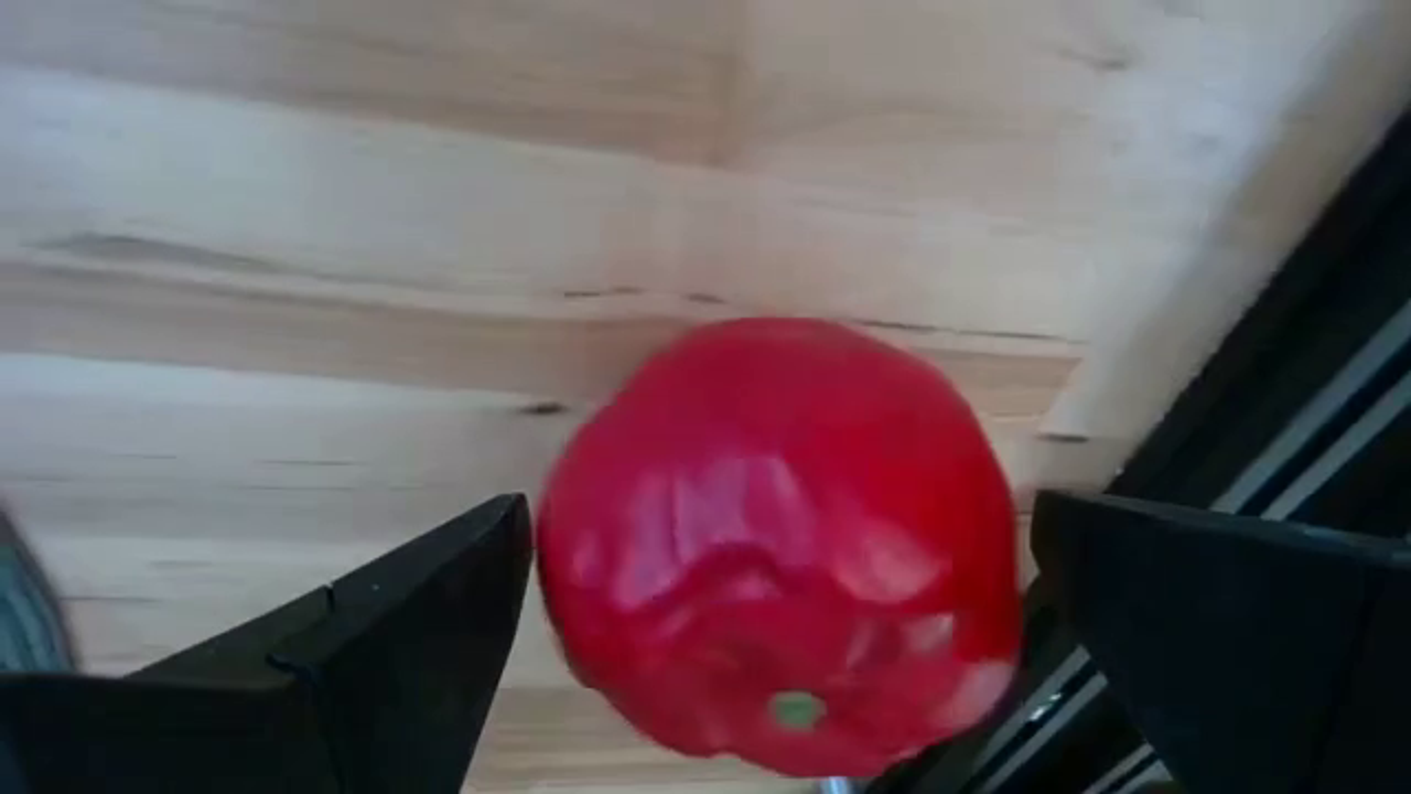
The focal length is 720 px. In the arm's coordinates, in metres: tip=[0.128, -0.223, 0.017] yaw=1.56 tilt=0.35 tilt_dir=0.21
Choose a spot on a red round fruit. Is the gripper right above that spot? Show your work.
Red round fruit: at (777, 541)
Where the gripper would land: (789, 520)
Error right in the picture ≈ -0.005 m
Error up in the picture ≈ 0.018 m (as if seen from straight overhead; perspective puts the point's pixel below the landing spot)
Picture right, in the arm's axes = (cos(yaw), sin(yaw)) = (cos(1.56), sin(1.56)) = (0.011, 1.000)
Picture up, in the arm's axes = (-sin(yaw), cos(yaw)) = (-1.000, 0.011)
Move = error right × picture right + error up × picture up = -0.005 × (0.011, 1.000) + 0.018 × (-1.000, 0.011) = (-0.018, -0.005) m
New position = tip + move = (0.128, -0.223) + (-0.018, -0.005) = (0.110, -0.228) m
Length of the move = √((-0.018)² + (-0.005)²) = 0.019 m
Lined up (within 0.02 m)? 0.019 < 0.02, so yes
